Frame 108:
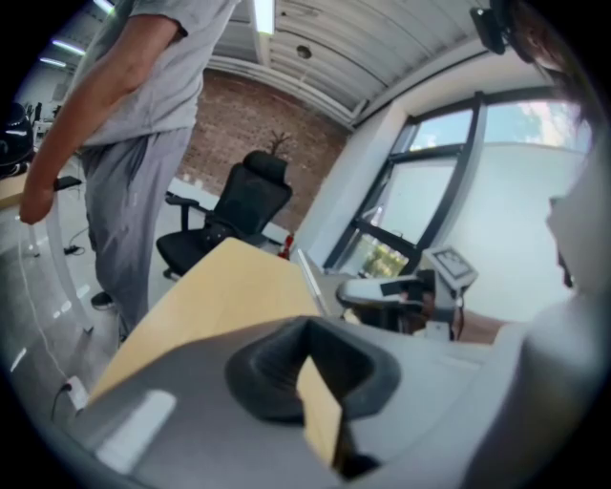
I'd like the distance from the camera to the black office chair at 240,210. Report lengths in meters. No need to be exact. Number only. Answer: 1.0
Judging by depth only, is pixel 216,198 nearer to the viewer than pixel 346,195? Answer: Nope
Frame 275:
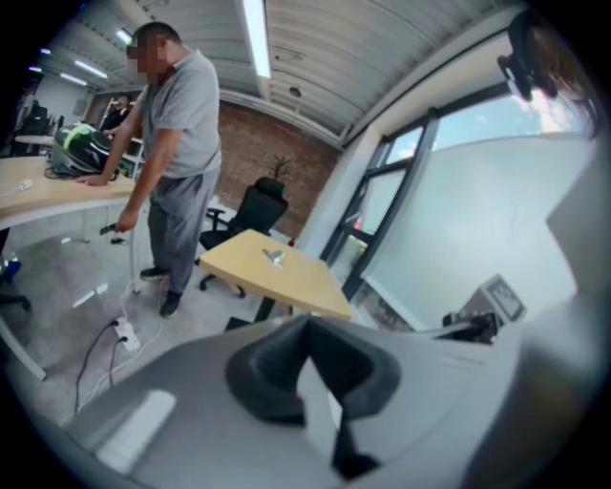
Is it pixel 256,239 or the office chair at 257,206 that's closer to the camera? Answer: pixel 256,239
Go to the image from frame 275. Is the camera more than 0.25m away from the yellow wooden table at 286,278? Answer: Yep
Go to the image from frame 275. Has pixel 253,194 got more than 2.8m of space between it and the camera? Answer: Nope
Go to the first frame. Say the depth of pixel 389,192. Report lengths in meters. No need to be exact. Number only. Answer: 1.4
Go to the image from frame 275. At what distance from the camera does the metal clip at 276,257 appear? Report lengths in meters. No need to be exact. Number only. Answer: 0.7
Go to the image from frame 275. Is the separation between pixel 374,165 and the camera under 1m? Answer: Nope
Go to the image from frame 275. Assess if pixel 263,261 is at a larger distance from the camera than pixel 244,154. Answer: Nope
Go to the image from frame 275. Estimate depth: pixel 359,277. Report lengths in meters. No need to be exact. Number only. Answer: 1.2
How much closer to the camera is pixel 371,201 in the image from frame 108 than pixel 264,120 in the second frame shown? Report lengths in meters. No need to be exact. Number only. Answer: 0.9
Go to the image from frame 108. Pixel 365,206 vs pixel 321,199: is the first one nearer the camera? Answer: Yep
